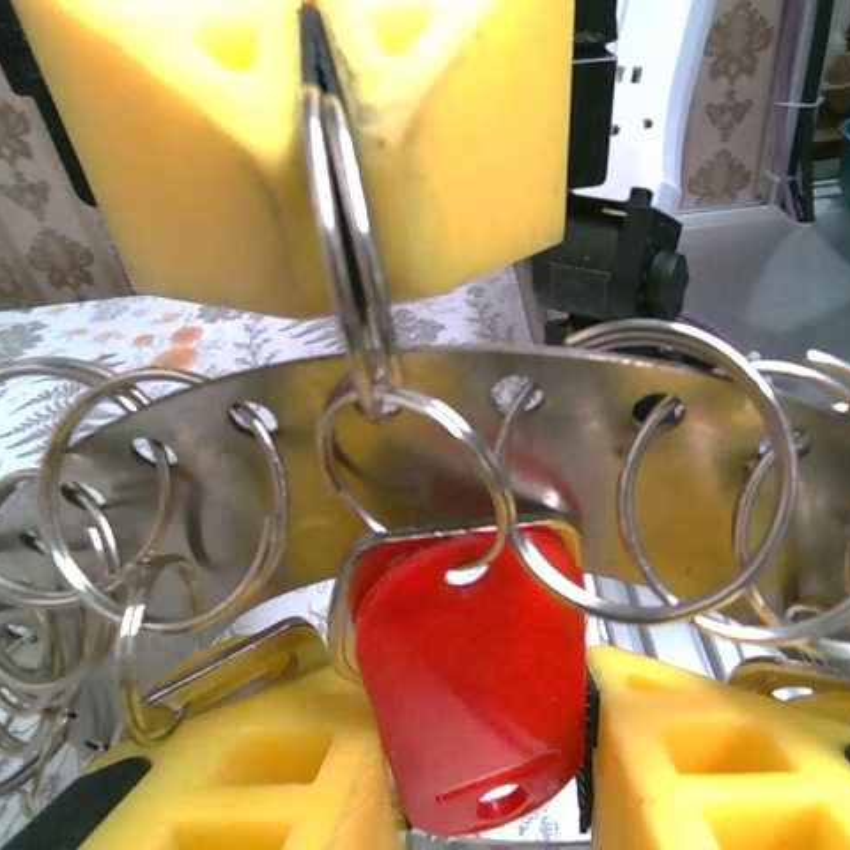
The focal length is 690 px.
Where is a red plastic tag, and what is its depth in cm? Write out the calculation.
Location: (473, 668)
Opposite edges: (375, 712), (584, 646)
Apparent size = √((584 - 375)² + (712 - 646)²) = 219 px
Physical size ≈ 2.3 cm
Distance = focal length × physical size / apparent size = 690 × 2.3 / 219 = 7.2 cm
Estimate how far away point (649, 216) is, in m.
0.38
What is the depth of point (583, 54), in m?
0.12
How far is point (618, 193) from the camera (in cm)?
39.0
